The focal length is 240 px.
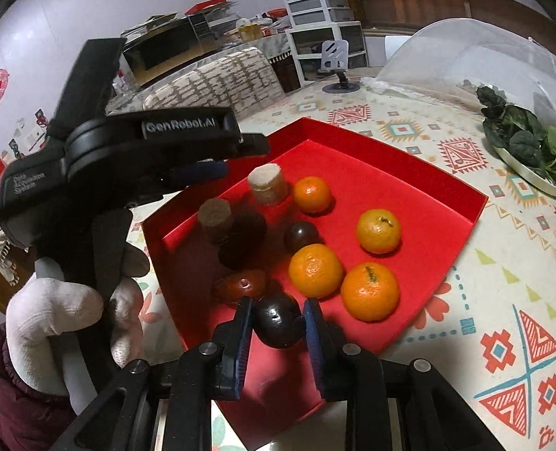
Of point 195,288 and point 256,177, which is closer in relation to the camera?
point 195,288

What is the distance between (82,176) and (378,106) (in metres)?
0.410

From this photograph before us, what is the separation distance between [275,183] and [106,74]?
0.165 metres

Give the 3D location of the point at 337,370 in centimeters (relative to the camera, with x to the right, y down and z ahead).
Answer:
(2.0, 4.8, 6.6)

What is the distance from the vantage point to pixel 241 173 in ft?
0.882

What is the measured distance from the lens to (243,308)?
0.342 feet

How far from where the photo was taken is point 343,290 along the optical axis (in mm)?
134

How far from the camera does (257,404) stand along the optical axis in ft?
0.380

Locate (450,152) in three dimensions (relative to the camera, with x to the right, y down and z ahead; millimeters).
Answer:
(210, -93, 223)

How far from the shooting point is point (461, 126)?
0.845 feet

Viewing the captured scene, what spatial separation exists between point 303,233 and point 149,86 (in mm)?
1175

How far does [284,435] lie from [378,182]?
0.736 ft

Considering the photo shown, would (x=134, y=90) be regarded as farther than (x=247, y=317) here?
Yes

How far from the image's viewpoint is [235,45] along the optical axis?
1078mm

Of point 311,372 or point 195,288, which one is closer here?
point 311,372

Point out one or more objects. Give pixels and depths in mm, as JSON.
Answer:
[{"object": "red tray", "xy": [414, 184], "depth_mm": 196}, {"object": "dark plum", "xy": [278, 319], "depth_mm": 102}]

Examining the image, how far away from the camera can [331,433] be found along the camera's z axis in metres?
0.095

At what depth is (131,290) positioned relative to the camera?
0.336 ft
